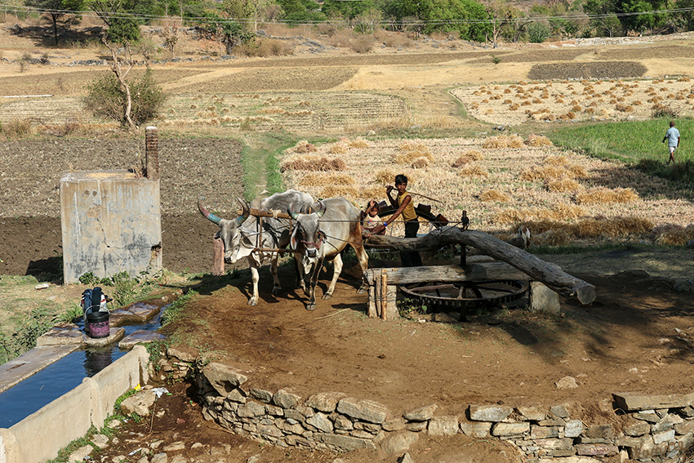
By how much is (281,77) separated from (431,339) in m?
60.1

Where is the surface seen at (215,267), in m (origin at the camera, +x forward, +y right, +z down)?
(15.89, -3.08, 0.84)

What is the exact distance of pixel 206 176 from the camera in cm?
2888

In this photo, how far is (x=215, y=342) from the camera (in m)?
10.8

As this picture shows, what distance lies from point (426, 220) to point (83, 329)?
7.07 m

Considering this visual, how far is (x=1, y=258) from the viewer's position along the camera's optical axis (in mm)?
18312

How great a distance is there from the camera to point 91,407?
9.02m

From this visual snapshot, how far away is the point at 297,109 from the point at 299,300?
133ft

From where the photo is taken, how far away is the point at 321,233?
12164 mm

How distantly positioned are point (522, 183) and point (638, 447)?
2016 cm

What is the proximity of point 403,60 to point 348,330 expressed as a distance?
231 ft

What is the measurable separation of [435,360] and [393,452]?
212 centimetres

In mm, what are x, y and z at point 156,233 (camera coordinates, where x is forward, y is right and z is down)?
(16359, -4584, 39)

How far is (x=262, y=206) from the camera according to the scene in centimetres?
1323

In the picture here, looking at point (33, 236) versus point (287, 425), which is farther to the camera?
point (33, 236)

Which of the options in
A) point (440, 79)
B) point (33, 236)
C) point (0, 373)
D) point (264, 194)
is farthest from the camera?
point (440, 79)

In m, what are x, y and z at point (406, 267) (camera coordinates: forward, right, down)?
(12.26, 1.07, 0.65)

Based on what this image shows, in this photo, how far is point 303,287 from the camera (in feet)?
42.8

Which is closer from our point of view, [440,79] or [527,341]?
[527,341]

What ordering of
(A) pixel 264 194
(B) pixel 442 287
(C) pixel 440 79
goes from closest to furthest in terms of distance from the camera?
(B) pixel 442 287 < (A) pixel 264 194 < (C) pixel 440 79

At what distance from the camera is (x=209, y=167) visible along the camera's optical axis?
100 ft

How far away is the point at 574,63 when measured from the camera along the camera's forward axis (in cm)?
7281

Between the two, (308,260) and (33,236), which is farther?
(33,236)
